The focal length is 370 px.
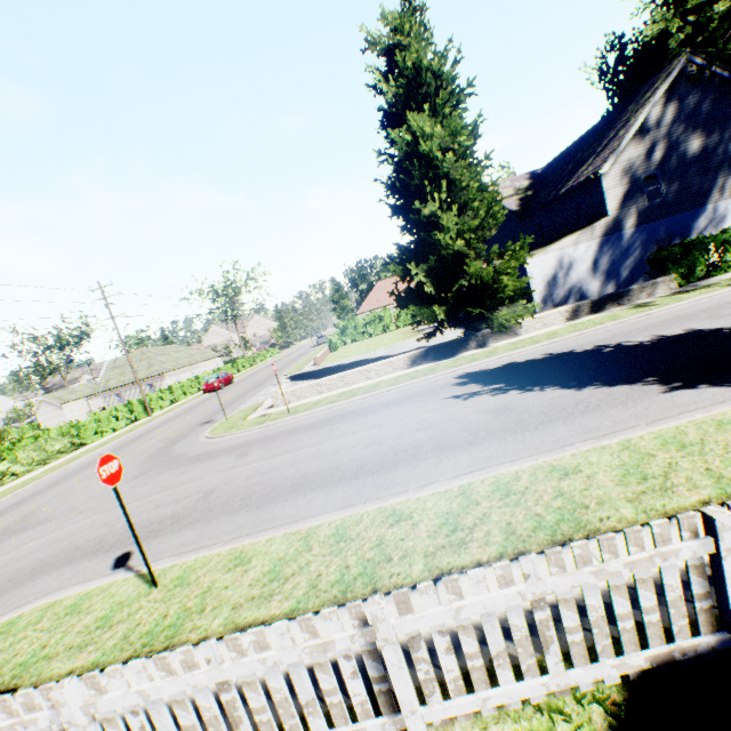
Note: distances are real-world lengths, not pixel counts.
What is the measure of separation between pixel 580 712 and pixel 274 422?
44.9 feet

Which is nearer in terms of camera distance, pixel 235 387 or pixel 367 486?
pixel 367 486

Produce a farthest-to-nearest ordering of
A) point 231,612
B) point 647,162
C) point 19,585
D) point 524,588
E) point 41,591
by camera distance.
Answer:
1. point 647,162
2. point 19,585
3. point 41,591
4. point 231,612
5. point 524,588

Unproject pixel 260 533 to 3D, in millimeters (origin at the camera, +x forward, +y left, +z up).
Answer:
(6816, 1949, -3142)

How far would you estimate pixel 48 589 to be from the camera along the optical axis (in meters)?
7.05

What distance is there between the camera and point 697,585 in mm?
2705

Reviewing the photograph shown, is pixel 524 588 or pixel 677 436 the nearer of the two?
pixel 524 588

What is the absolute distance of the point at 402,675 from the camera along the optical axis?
272cm

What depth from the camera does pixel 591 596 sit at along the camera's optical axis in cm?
272

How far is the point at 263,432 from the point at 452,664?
1264 centimetres

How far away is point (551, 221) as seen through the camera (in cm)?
2594

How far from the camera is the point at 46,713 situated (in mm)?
2838

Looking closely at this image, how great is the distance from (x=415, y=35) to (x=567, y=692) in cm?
2141

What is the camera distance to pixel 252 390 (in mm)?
29328

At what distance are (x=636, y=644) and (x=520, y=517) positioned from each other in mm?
2165

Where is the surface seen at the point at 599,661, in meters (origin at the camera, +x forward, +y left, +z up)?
(2.79, -1.78, -2.26)

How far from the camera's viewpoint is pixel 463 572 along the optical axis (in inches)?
170

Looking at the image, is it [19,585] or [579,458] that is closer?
[579,458]

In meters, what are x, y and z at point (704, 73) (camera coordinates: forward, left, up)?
(17.80, -16.49, 14.21)

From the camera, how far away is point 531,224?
28703mm

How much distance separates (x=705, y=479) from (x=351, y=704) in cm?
489

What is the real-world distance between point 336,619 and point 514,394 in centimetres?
859

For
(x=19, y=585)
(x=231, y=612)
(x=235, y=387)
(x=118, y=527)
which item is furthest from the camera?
(x=235, y=387)
